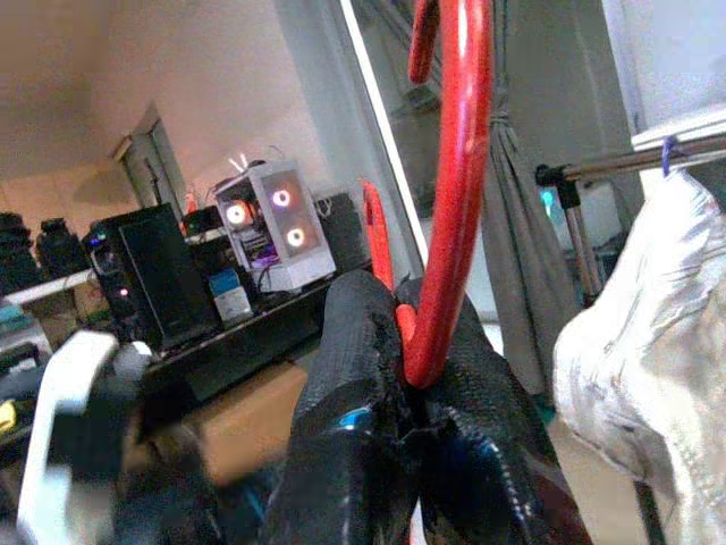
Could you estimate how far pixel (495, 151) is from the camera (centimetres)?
The camera is separated from pixel (495, 151) by 132.8cm.
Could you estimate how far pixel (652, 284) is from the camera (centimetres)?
The camera is separated from pixel (652, 284) by 38.6cm.
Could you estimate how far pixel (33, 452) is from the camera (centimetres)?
The camera is separated from pixel (33, 452) by 14.2cm.
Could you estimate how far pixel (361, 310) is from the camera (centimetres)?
The camera is separated from pixel (361, 310) by 7.3cm.
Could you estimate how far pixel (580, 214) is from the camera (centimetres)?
The camera is separated from pixel (580, 214) by 68.5cm.
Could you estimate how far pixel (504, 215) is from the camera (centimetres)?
The camera is separated from pixel (504, 215) by 134.3cm.
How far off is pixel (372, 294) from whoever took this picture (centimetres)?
The estimated depth of pixel (372, 294) from the camera is 7.9cm.
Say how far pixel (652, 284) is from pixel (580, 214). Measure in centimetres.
Pixel (652, 284) and pixel (580, 214) sit about 32.4cm from each other.
